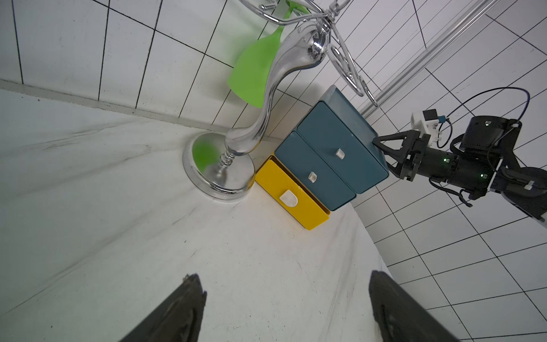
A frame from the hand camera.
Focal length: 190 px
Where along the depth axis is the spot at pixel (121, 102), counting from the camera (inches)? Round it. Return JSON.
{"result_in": 14}
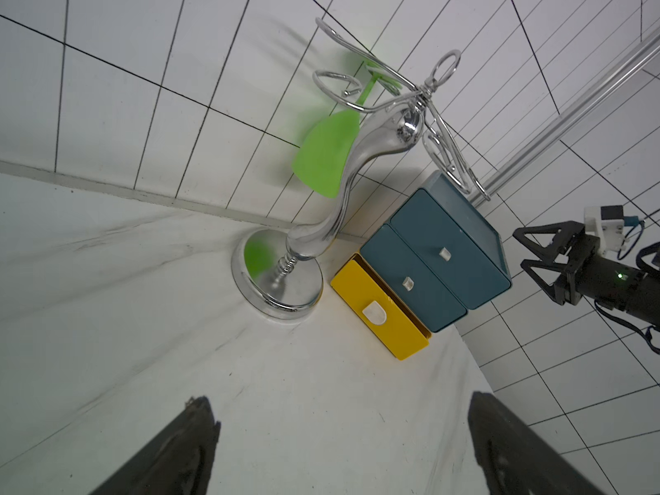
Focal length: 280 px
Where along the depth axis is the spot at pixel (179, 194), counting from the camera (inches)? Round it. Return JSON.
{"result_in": 17}
